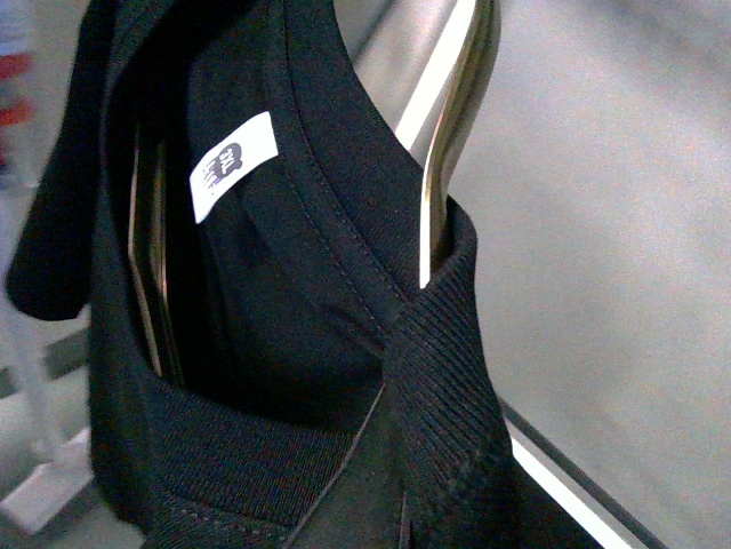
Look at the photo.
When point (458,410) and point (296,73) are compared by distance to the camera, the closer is point (458,410).
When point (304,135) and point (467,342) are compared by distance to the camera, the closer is point (467,342).
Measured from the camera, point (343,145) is 95 millimetres away.
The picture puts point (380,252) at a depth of 85 millimetres.
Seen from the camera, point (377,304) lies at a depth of 85 millimetres.
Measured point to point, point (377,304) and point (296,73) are 60 millimetres apart.
